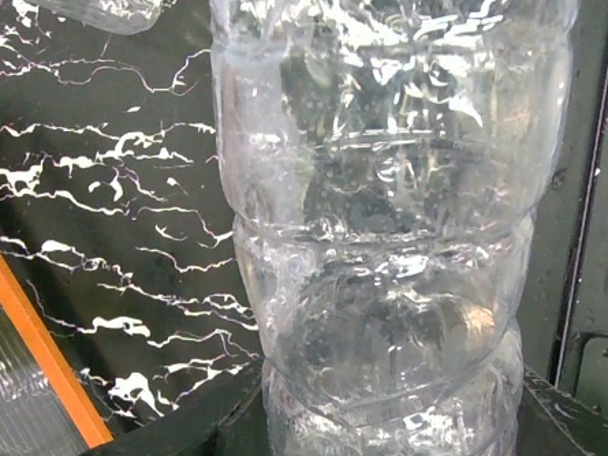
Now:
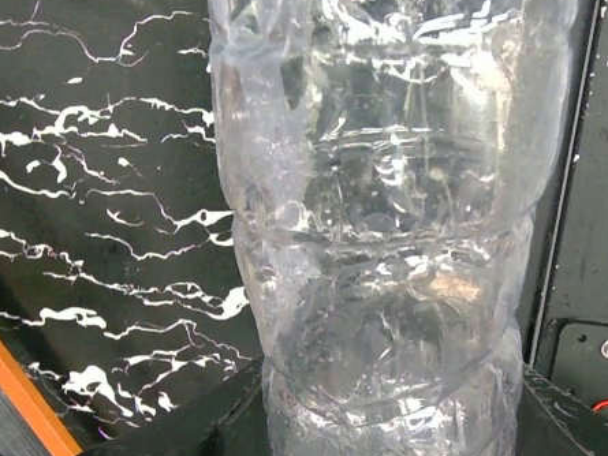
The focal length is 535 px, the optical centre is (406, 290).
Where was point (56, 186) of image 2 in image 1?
[113, 204]
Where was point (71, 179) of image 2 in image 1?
[126, 198]
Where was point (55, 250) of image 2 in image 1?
[108, 263]
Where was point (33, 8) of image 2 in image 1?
[102, 48]
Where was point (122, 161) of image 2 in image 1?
[170, 181]
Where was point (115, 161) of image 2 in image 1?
[164, 181]
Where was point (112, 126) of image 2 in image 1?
[163, 149]
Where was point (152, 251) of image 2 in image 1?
[193, 264]
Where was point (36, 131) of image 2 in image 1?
[98, 155]
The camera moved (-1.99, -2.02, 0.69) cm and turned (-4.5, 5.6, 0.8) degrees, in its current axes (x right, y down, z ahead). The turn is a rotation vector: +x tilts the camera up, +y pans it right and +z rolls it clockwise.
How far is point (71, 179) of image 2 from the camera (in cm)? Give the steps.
In image 1: (126, 198)
Lens distortion: small
Corrected for the turn = (126, 198) rotated by (4.5, -5.6, -0.8) degrees = (48, 152)
Disparity in y = 152 − 179 = -27 px
Pixels from centre = 152 − 290 = -138 px
Depth = (focal length × move down − pixels from centre × move ahead) ÷ disparity = (535 × (-2.02) − (-138) × 0.69) ÷ (-27) = (-1080.7 − (-95.22)) ÷ (-27) = -985.48 ÷ (-27) = 36.5 cm
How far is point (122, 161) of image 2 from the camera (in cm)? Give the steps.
In image 1: (170, 181)
Lens distortion: small
Corrected for the turn = (170, 181) rotated by (4.5, -5.6, -0.8) degrees = (97, 134)
Disparity in y = 134 − 161 = -27 px
Pixels from centre = 134 − 290 = -156 px
Depth = (focal length × move down − pixels from centre × move ahead) ÷ disparity = (535 × (-2.02) − (-156) × 0.69) ÷ (-27) = (-1080.7 − (-107.64)) ÷ (-27) = -973.06 ÷ (-27) = 36.0 cm
